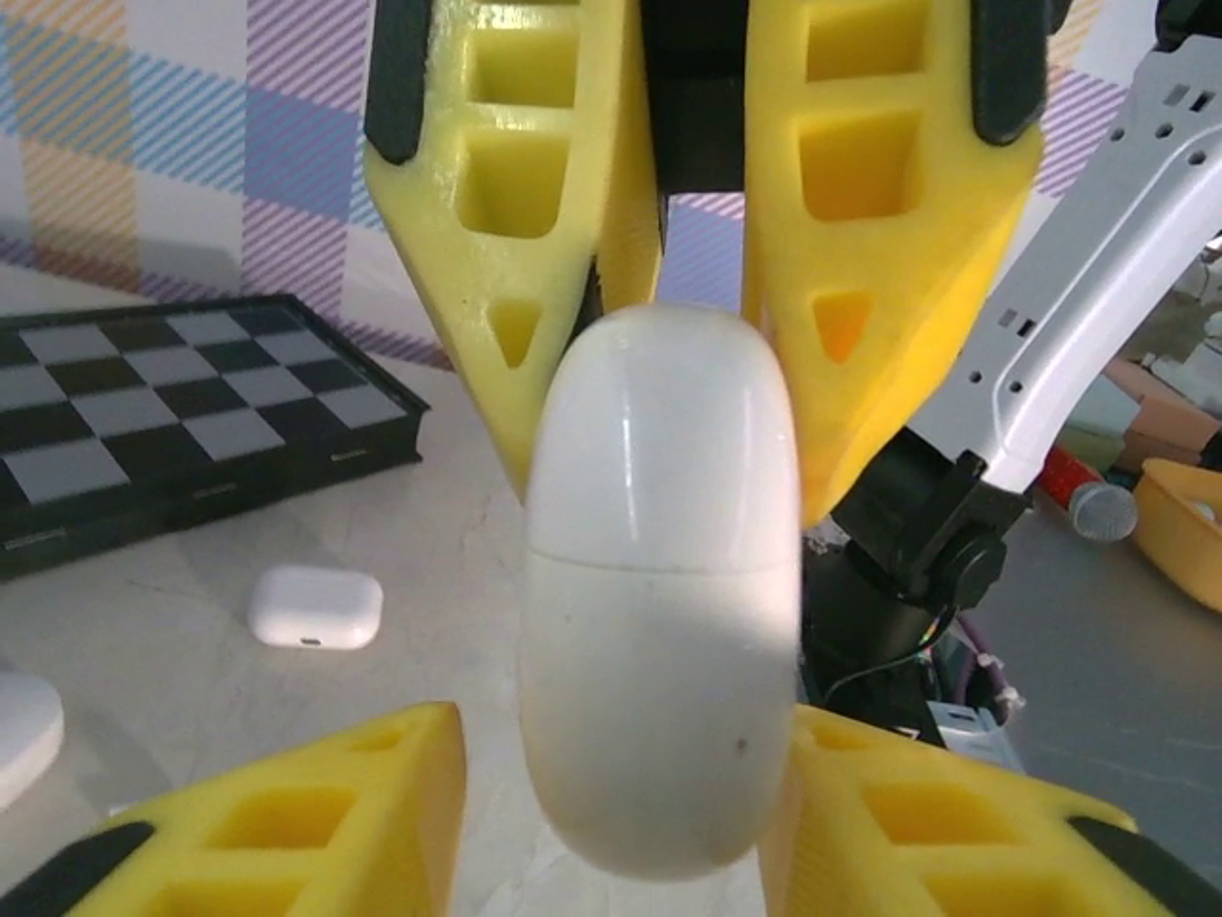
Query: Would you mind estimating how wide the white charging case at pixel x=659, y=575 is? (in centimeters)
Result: 2.5 cm.
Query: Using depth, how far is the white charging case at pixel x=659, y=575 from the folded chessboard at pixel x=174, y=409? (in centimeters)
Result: 42.5 cm.
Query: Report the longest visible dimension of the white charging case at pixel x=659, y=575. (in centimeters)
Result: 5.1 cm.
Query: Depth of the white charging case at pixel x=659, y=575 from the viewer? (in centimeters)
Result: 6.2 cm.
